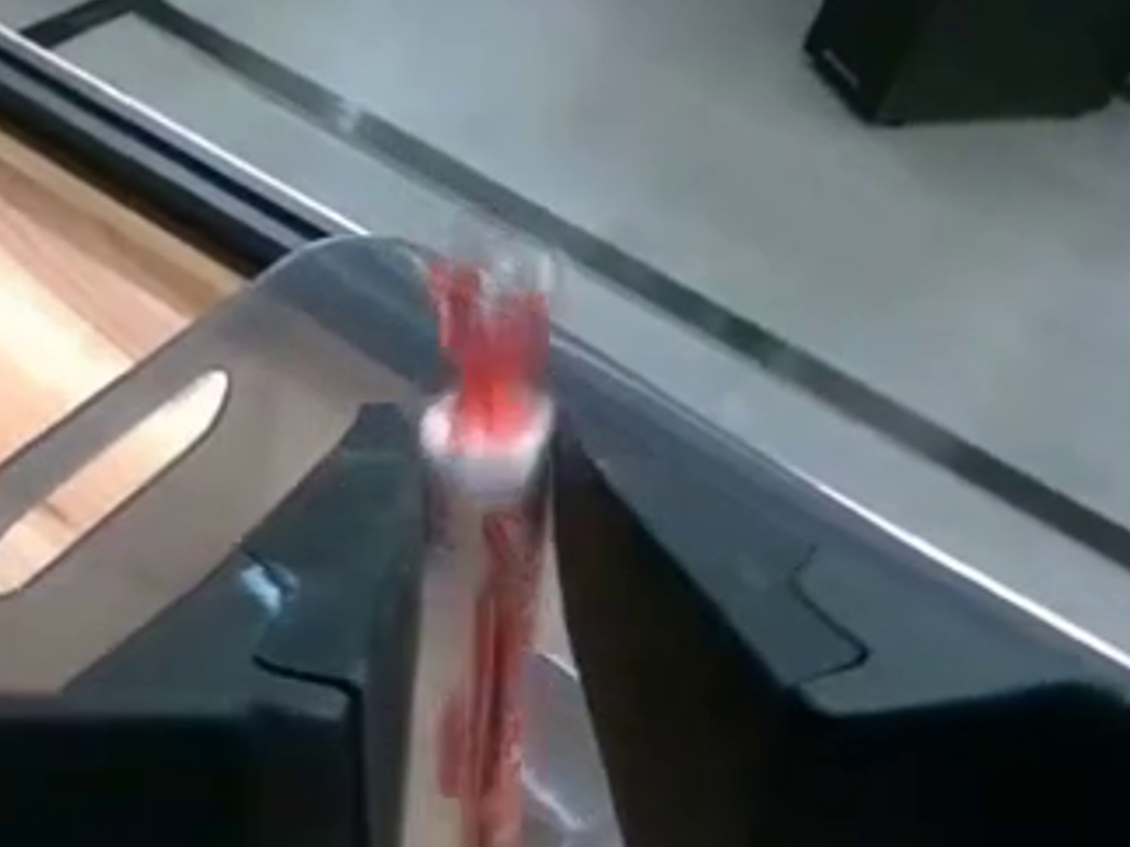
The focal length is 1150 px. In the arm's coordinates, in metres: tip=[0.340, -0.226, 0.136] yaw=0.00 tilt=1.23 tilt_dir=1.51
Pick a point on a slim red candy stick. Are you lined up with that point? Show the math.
Slim red candy stick: pixel (484, 519)
Spot straight below the gripper: (515, 463)
Gap right in the image ≈ -0.003 m
Gap up in the image ≈ -0.006 m
Image right, in the arm's axes = (cos(yaw), sin(yaw)) = (cos(0.00), sin(0.00)) = (1.000, 0.000)
Image up, in the arm's axes = (-sin(yaw), cos(yaw)) = (0.000, 1.000)
Move = gap right · image right + gap up · image up = -0.003 · (1.000, 0.000) + (-0.006) · (0.000, 1.000) = (-0.003, -0.006) m
Target = tip + move = (0.340, -0.226) + (-0.003, -0.006) = (0.337, -0.232) m
Length of the move = √((-0.003)² + (-0.006)²) = 0.007 m
Lined up (within 0.02 m)? 0.007 < 0.02, so yes
